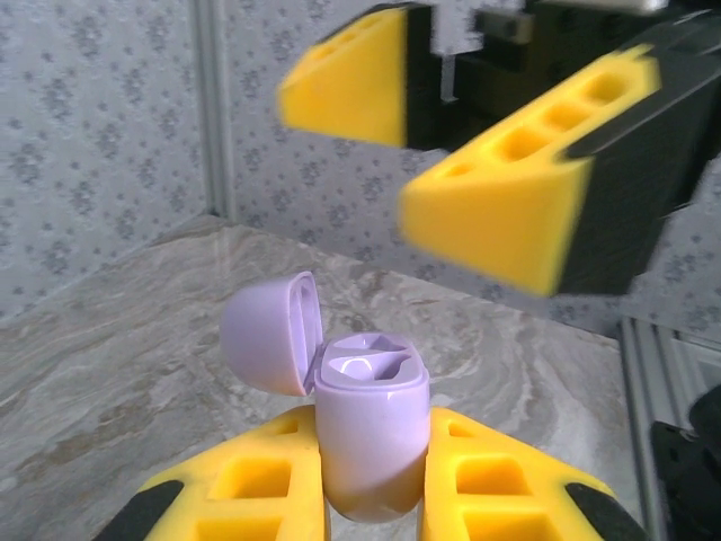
Q: Along the viewing direction, how far away is the spot at column 397, row 42?
A: 18 cm
Q: Quick one: the spot at column 374, row 131 or the spot at column 207, row 143, which is farther out from the camera?
A: The spot at column 207, row 143
Q: I need the actual distance from the spot at column 414, row 400 to the spot at column 374, row 131, not the on-screen one.
A: 15 cm
Q: distance from camera to the spot at column 212, row 70?
A: 72 cm
Q: Tell me which of the spot at column 414, row 400 and the spot at column 328, row 160 is more distant from the lens.
A: The spot at column 328, row 160
Q: What's the spatial distance between the spot at column 207, row 143 and the spot at column 212, row 70?
A: 13 cm
Q: From this vantage point, how far off is the spot at column 290, row 251?
A: 73 cm
